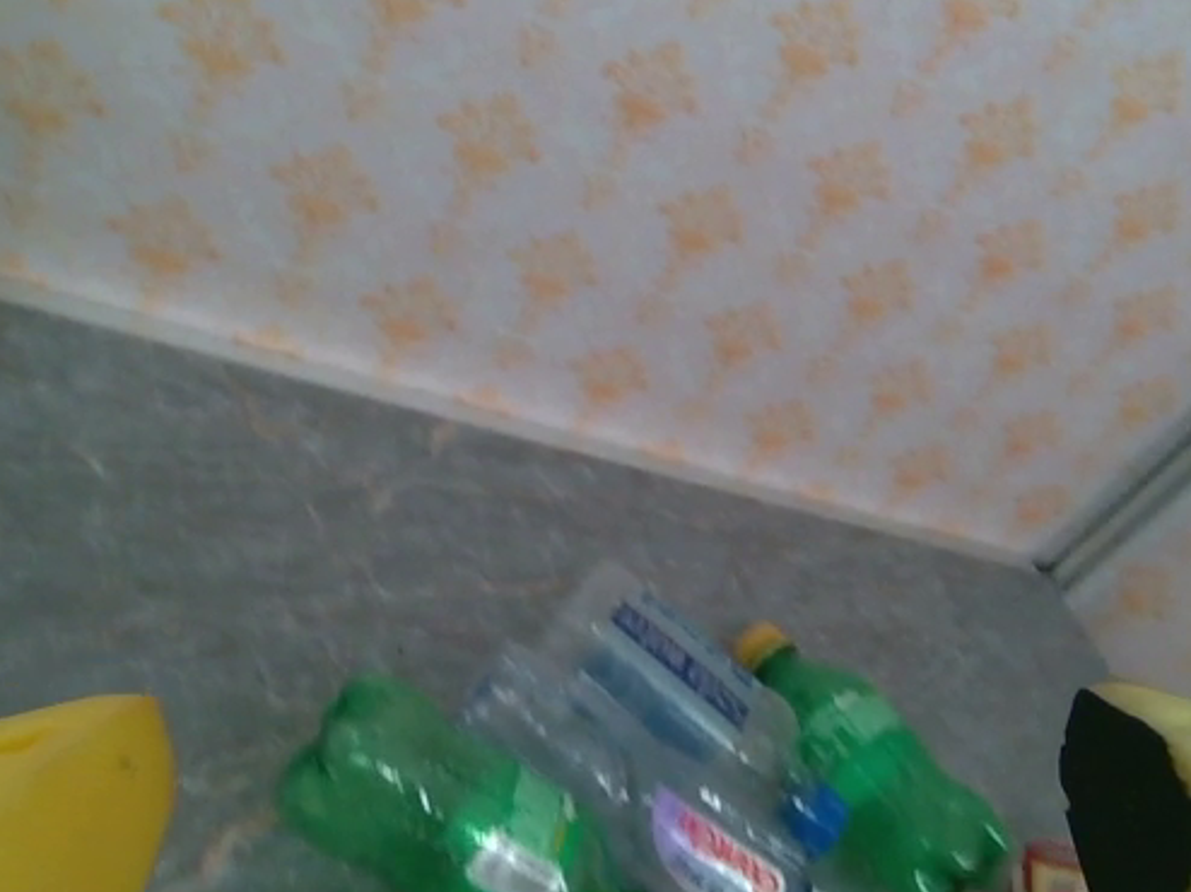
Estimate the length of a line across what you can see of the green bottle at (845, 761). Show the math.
True size ≈ 15.7 cm
Opposite edges: (735, 649), (966, 885)
Apparent size = sqrt((966 - 735)^2 + (885 - 649)^2) = 330 px
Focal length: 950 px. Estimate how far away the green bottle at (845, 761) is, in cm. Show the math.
Distance = focal length * true size / apparent size = 950 * 15.7 / 330 = 45.2 cm
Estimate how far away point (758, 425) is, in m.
0.698
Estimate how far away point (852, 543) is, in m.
0.698
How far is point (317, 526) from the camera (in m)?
0.470
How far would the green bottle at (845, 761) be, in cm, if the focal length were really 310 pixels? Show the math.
Distance = focal length * true size / apparent size = 310 * 15.7 / 330 = 14.7 cm
